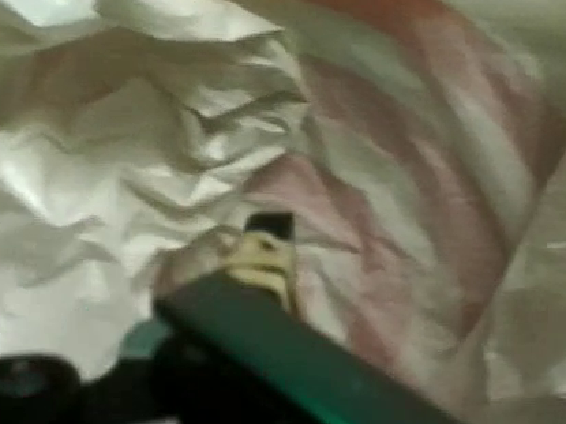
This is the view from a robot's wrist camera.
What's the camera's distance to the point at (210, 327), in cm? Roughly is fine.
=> 12 centimeters
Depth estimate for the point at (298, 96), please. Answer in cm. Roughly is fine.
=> 40 centimeters
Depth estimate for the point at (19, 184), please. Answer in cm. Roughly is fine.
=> 40 centimeters
